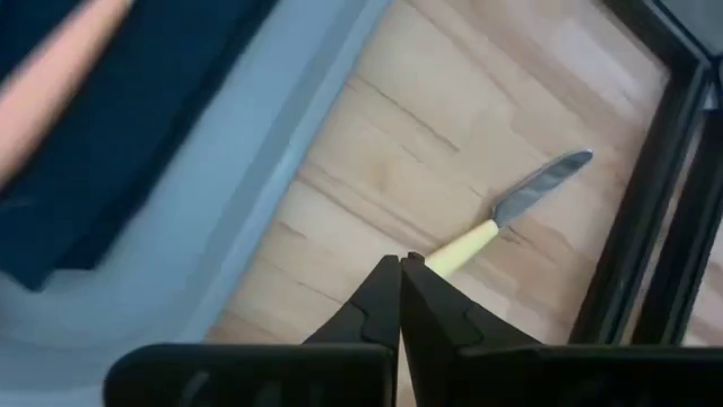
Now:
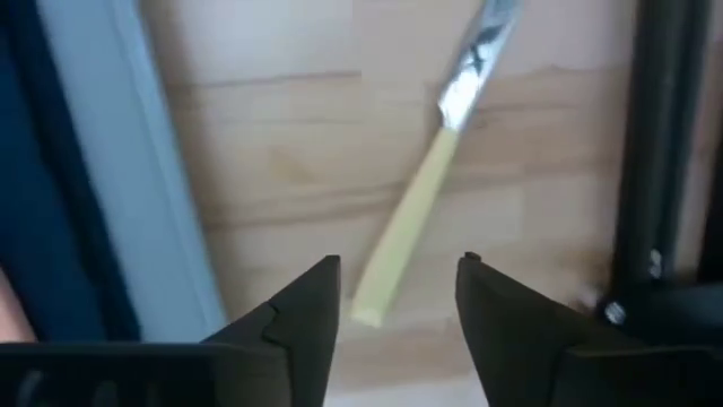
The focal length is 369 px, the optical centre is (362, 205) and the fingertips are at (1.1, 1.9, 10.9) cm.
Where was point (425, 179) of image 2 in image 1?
[462, 247]
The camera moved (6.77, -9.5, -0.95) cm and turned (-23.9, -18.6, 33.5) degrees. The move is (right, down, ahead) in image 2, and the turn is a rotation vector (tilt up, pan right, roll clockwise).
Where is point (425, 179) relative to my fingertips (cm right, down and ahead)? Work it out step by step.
In image 1: (462, 247)
Lens distortion: small
Without the rotation = (462, 247) rotated by (23.9, 18.6, -33.5) degrees = (576, -31)
Disparity in y = -31 - 179 = -210 px
Pixels from centre = -31 - 205 = -236 px
Depth = (focal length · move down - pixels from centre · move ahead) / disparity = (369 · (-9.5) - (-236) · (-0.95)) / (-210) = (-3505.5 - 224.2) / (-210) = -3729.7 / (-210) = 17.8 cm
Right of the camera = (x - centre x) · depth / focal length = (425 - 362) · 17.8 / 369 = 3.0 cm
Down from the camera = (y - centre y) · depth / focal length = (179 - 205) · 17.8 / 369 = -1.3 cm
From the fingertips = (right, down, depth) - fingertips = (3.0, -1.3, 17.8) - (1.1, 1.9, 10.9) = (1.9, -3.2, 6.9) cm
If I closed now, would that point be between the fingertips? no
